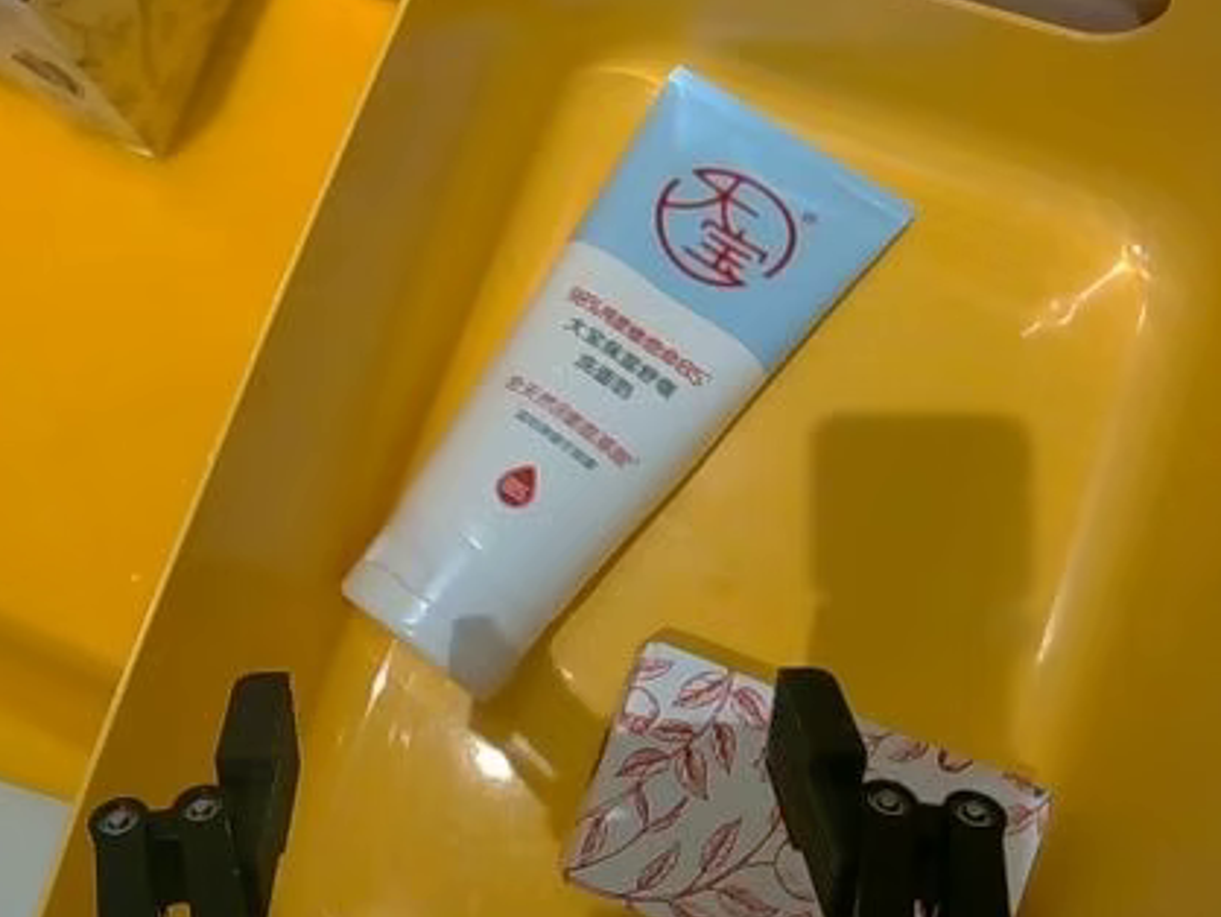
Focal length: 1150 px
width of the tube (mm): 59
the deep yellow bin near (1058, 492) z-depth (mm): 303
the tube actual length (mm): 171
